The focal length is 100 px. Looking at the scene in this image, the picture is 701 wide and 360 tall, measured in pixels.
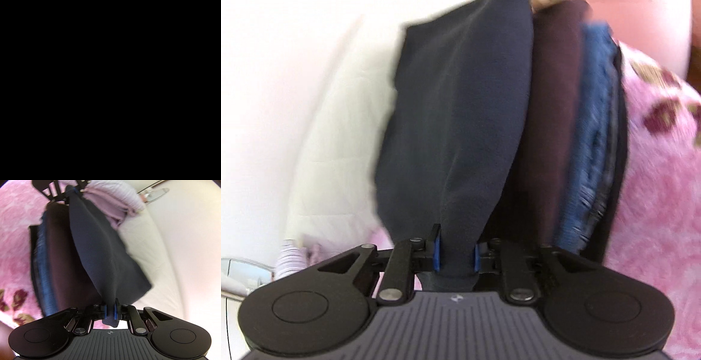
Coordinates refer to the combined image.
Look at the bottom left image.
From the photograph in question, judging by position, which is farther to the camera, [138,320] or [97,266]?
[97,266]

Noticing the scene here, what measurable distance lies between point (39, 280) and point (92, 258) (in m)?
0.15

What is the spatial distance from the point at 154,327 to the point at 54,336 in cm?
6.6

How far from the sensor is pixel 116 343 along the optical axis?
48 mm

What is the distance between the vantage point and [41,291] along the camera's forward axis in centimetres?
18.3

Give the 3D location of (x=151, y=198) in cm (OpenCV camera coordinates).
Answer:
(50.0, -88.1, 88.7)

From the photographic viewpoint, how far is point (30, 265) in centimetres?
21.3

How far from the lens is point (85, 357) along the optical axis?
3.8cm

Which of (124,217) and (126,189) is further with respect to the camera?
(124,217)

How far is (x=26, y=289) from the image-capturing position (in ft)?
0.63

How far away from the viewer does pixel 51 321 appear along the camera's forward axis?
6.3cm

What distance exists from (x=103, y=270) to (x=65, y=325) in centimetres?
7.0

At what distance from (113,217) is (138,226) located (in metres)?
0.17

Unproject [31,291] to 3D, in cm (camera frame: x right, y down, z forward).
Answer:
(-17.9, 3.7, 19.8)

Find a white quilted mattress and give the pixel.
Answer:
(145, 252)

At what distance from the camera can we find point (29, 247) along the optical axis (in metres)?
0.23

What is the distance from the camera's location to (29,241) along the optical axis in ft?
0.76
